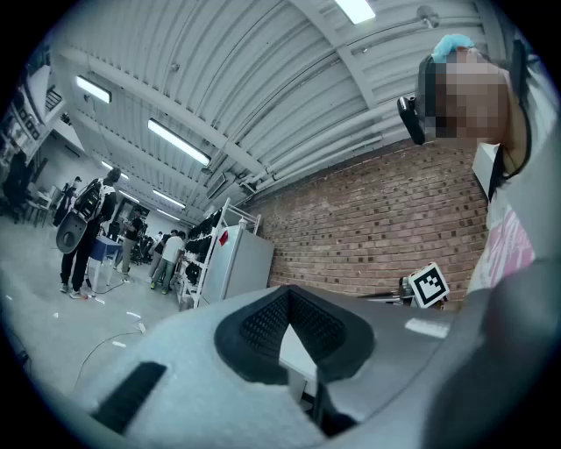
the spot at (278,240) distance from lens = 1.73 meters
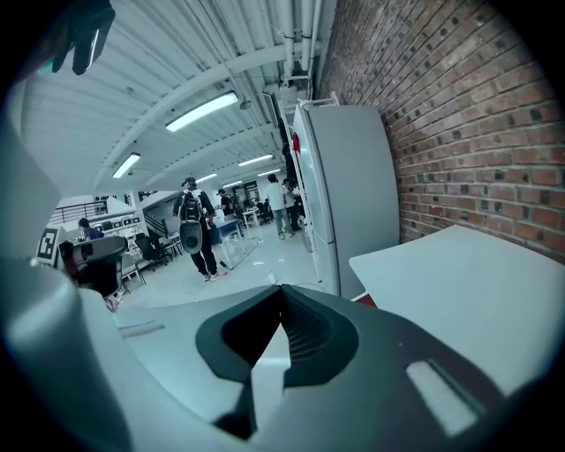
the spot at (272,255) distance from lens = 2.42 meters
